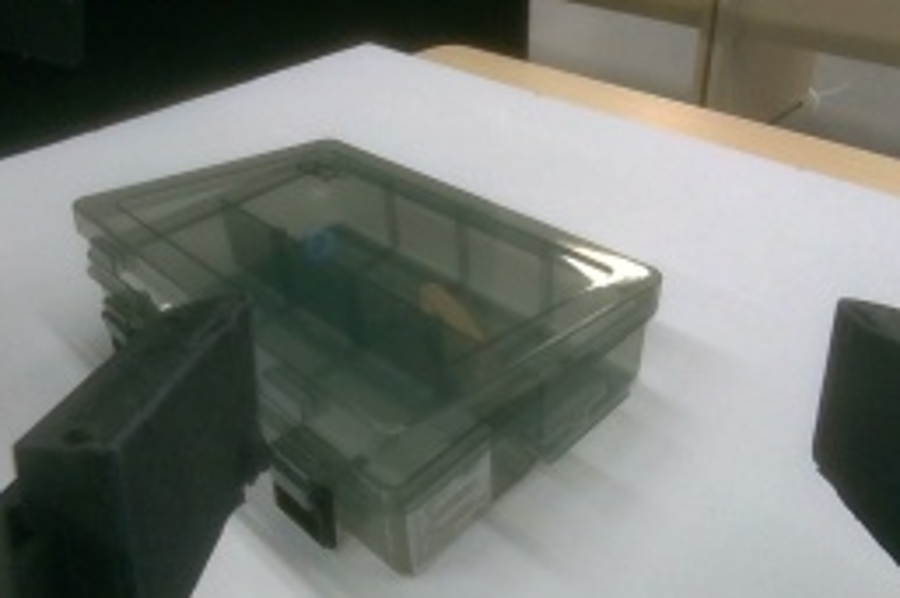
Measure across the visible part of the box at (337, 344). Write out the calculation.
Real size: about 20.0 cm
Endpoints: (93, 246), (574, 440)
Size in pixels = sqrt((574 - 93)^2 + (440 - 246)^2) = 519 px
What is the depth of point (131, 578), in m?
0.065
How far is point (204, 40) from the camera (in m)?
0.896
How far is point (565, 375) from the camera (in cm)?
24.4
